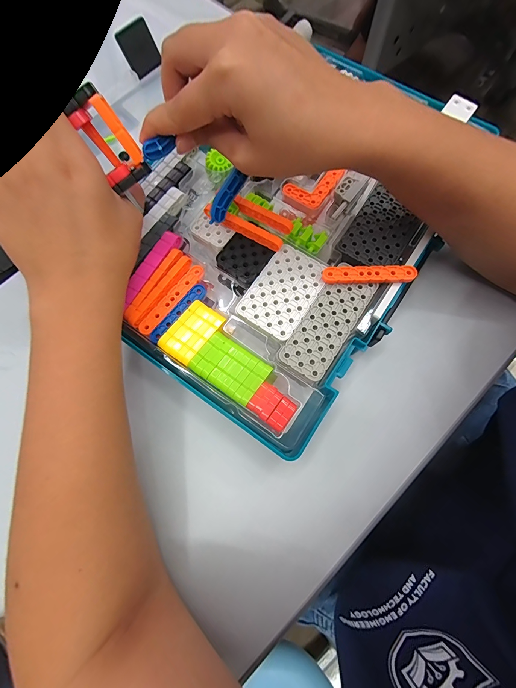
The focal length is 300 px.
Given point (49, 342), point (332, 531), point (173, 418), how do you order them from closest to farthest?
1. point (49, 342)
2. point (332, 531)
3. point (173, 418)

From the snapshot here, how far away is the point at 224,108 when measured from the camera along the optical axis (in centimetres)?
16.0

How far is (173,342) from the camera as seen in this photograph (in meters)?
0.24

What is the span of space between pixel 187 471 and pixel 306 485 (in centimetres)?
10.1

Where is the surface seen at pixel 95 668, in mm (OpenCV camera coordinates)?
(-84, 167, 153)

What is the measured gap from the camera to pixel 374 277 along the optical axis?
0.799 ft

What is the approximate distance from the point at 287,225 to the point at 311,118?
0.301 ft

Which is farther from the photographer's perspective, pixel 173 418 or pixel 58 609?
pixel 173 418

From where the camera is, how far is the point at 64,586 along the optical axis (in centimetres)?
15.8

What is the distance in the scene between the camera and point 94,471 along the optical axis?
17.4 centimetres

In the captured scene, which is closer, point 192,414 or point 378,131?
point 378,131

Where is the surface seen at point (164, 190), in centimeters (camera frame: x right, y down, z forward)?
(-8.4, -13.9, 27.0)

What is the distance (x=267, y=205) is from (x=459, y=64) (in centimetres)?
152.4

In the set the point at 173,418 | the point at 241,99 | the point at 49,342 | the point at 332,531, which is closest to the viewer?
the point at 241,99

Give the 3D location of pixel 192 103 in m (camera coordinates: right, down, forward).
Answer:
(-0.036, -0.131, 0.163)

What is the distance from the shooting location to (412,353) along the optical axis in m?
0.27

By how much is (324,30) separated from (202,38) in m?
1.54

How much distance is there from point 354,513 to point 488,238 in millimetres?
232

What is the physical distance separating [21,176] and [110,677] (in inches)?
10.40

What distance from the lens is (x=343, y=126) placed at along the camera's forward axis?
0.17 meters

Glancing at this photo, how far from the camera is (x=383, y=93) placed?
17.0 centimetres

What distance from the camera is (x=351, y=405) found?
25.7 centimetres

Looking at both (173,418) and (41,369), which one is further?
(173,418)
